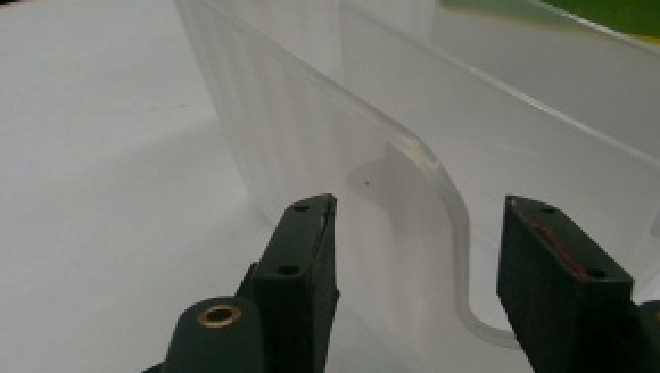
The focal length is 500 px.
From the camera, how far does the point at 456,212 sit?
73 millimetres

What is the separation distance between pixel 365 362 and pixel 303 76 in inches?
3.68

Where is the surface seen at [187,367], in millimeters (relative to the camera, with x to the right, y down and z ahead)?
(-16, 21, 57)

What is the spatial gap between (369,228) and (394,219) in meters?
0.011

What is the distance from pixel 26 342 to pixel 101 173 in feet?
0.258

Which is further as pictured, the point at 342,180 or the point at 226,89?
the point at 226,89

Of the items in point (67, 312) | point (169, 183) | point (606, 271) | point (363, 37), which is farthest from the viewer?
point (169, 183)

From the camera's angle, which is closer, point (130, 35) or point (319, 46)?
point (319, 46)

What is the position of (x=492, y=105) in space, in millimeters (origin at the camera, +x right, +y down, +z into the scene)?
(51, -25, 151)

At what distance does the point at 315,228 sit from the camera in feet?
0.271

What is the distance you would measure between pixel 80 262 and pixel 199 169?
0.059 metres

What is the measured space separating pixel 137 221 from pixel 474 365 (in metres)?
0.144

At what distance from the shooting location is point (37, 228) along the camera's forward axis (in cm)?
19.6

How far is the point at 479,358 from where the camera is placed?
0.094 metres

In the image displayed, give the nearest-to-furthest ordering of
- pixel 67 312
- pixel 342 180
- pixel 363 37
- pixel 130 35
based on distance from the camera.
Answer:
1. pixel 342 180
2. pixel 67 312
3. pixel 363 37
4. pixel 130 35

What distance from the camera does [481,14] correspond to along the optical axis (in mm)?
205

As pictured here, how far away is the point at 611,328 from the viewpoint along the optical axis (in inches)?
2.53

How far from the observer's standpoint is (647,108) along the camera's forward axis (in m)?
0.170

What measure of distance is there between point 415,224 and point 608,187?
7.5 cm

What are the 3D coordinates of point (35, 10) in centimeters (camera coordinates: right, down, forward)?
(-19.1, -11.4, 34.2)

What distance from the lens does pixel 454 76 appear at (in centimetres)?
16.1

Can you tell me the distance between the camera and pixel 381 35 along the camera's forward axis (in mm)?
182

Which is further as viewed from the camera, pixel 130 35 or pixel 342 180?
pixel 130 35
